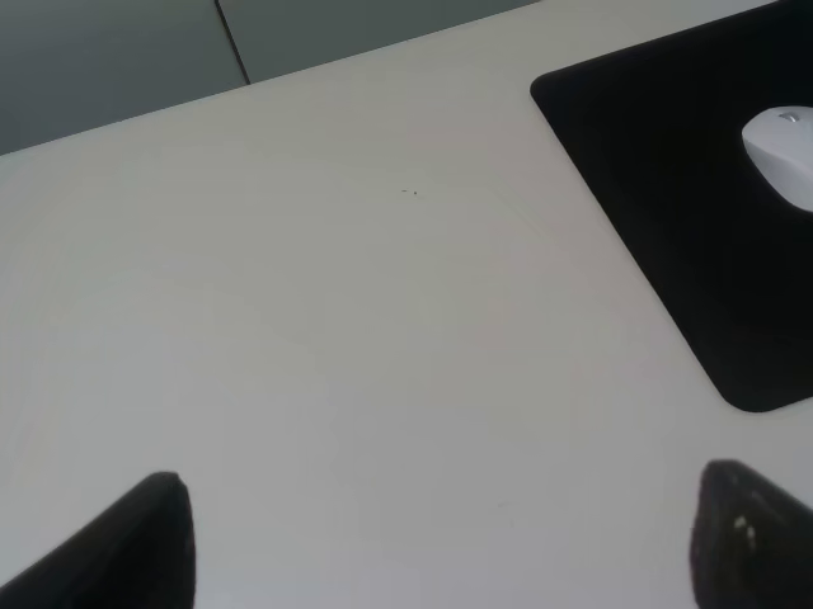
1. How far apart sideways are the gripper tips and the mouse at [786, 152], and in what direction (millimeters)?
right by 222
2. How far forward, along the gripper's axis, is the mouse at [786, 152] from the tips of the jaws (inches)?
14.3
